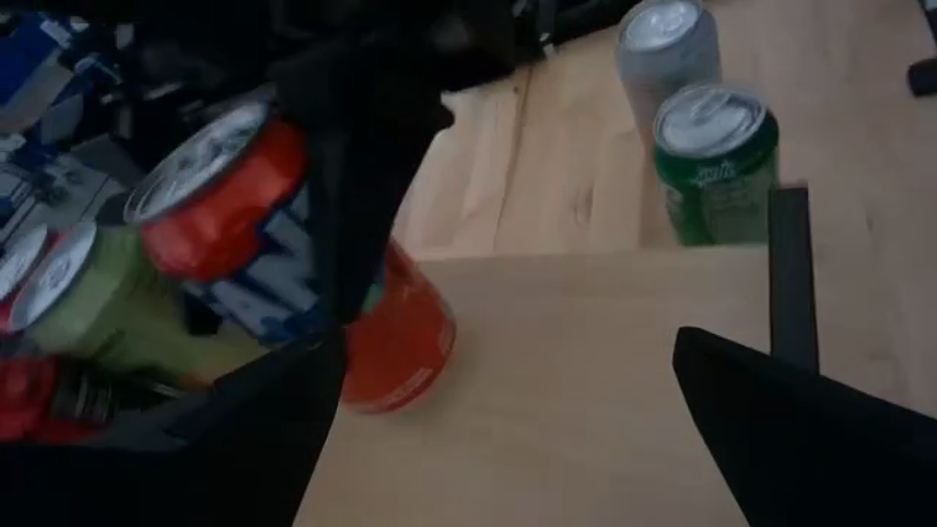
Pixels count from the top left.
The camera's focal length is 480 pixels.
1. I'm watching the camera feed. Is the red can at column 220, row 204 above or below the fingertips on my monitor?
The red can at column 220, row 204 appears above the fingertips in the picture.
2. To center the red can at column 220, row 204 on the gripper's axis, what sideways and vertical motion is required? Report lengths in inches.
Move 3.3 inches left and 1.0 inches up.
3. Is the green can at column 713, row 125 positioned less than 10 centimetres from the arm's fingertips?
no
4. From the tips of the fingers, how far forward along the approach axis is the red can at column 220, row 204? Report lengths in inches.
That'd be 1.5 inches.
